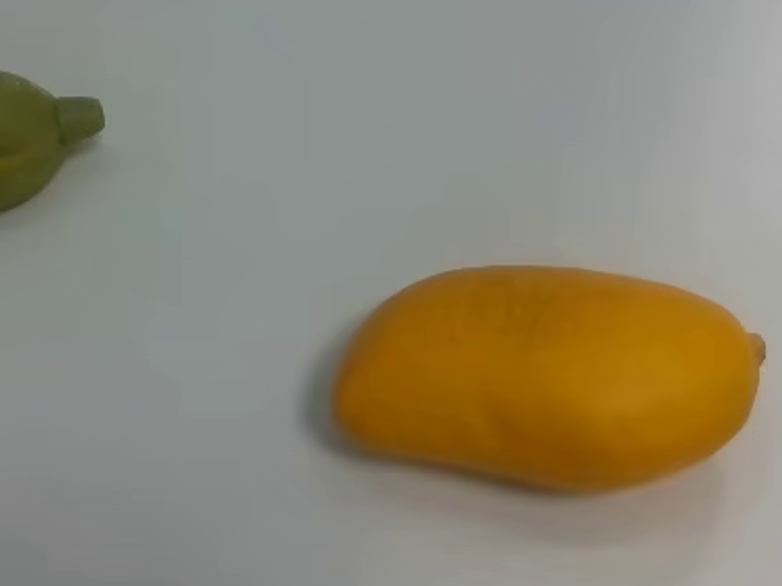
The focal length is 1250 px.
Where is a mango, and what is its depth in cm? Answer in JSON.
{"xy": [544, 377], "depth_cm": 33.7}
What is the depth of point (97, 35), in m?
0.499
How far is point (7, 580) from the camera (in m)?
0.376
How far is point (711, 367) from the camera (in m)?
0.345
